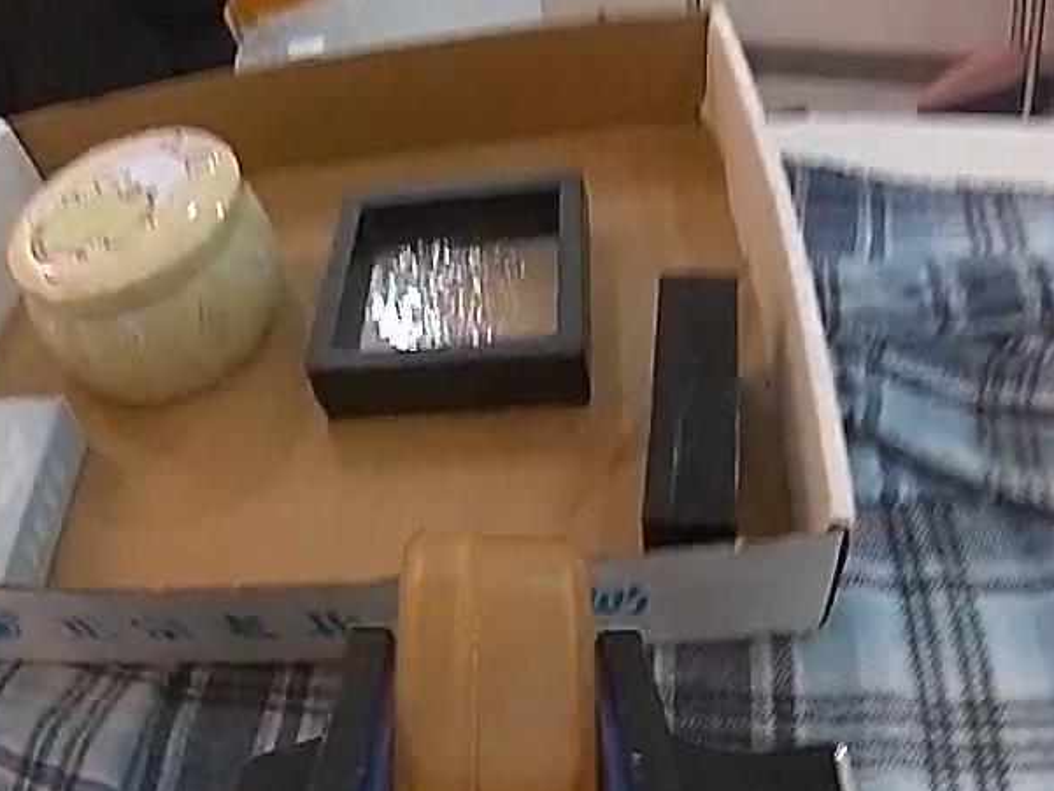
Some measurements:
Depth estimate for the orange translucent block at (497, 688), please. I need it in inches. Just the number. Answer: 4.1
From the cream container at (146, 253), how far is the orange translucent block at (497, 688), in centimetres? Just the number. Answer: 19.0
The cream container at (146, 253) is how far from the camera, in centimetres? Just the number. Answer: 26.3
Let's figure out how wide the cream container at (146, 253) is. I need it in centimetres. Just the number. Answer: 6.8
